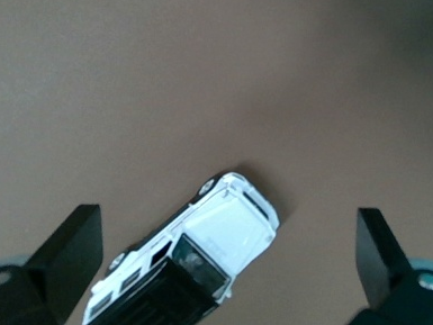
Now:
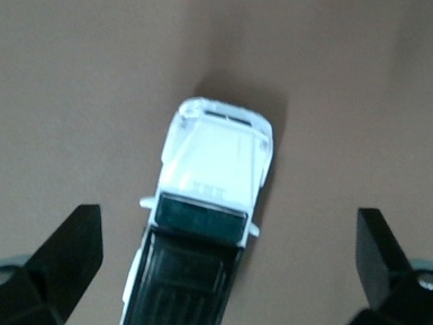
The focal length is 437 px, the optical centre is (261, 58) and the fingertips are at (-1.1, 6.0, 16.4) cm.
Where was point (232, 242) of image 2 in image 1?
[211, 296]
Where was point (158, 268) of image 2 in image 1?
[155, 286]
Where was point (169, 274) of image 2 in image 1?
[160, 295]
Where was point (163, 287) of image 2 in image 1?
[150, 301]
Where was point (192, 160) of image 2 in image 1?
[217, 221]
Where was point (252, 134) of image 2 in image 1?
[265, 226]
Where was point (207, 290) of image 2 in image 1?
[178, 320]
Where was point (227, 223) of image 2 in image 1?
[215, 279]
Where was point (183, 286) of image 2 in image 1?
[164, 309]
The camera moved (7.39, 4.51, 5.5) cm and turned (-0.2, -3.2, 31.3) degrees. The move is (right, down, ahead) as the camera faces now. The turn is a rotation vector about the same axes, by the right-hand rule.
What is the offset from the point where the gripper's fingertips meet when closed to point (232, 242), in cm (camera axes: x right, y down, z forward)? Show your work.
Same point in image 1: (211, 296)
Lens distortion: small
Without the rotation = (211, 296) rotated by (0.2, 3.2, -31.3) degrees = (365, 280)
Disparity in x = 365 - 232 = 133 px
Pixels from centre = 365 - 261 = 104 px
Depth = (focal length * move right - pixels from centre * move ahead) / disparity = (437 * 7.39 - 104 * 5.5) / 133 = (3229.43 - 572) / 133 = 2657.43 / 133 = 20.0 cm
Right of the camera = (x - centre x) * depth / focal length = (232 - 261) * 20.0 / 437 = -1.3 cm
Down from the camera = (y - centre y) * depth / focal length = (242 - 58) * 20.0 / 437 = 8.4 cm
From the fingertips = (right, down, depth) - fingertips = (-1.3, 8.4, 20.0) - (-1.1, 6.0, 16.4) = (-0.2, 2.4, 3.6) cm
If I closed now, would that point be between the fingertips? no
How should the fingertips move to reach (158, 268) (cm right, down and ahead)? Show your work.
Same point in image 1: (155, 286)
Lens distortion: small
Without the rotation = (155, 286) rotated by (0.2, 3.2, -31.3) degrees = (312, 299)
Disparity in x = 312 - 158 = 154 px
Pixels from centre = 312 - 261 = 51 px
Depth = (focal length * move right - pixels from centre * move ahead) / disparity = (437 * 7.39 - 51 * 5.5) / 154 = (3229.43 - 280.5) / 154 = 2948.93 / 154 = 19.1 cm
Right of the camera = (x - centre x) * depth / focal length = (158 - 261) * 19.1 / 437 = -4.5 cm
Down from the camera = (y - centre y) * depth / focal length = (268 - 58) * 19.1 / 437 = 9.2 cm
From the fingertips = (right, down, depth) - fingertips = (-4.5, 9.2, 19.1) - (-1.1, 6.0, 16.4) = (-3.4, 3.2, 2.7) cm
If I closed now, would that point be between the fingertips? no
